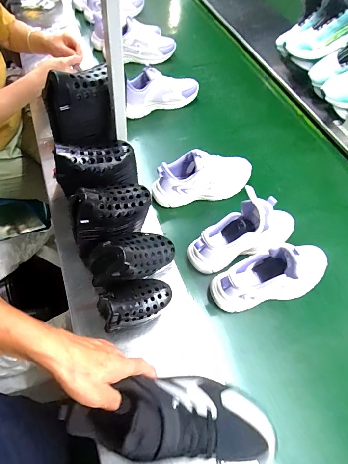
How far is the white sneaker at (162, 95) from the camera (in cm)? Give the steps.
Edge pixels: (126, 101), (198, 83)
True size across the view ~ 22.3 cm
Size in pixels = sqrt((198 - 126)**2 + (101 - 83)**2) = 74 px
Focal length ~ 290 px
Distance from the camera = focal length * true size / size in pixels = 290 * 22.3 / 74 = 87.4 cm
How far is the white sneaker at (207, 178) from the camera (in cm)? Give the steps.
Edge pixels: (151, 186), (251, 169)
True size across the view ~ 24.8 cm
Size in pixels = sqrt((251 - 151)**2 + (186 - 169)**2) = 101 px
Distance from the camera = focal length * true size / size in pixels = 290 * 24.8 / 101 = 71.2 cm
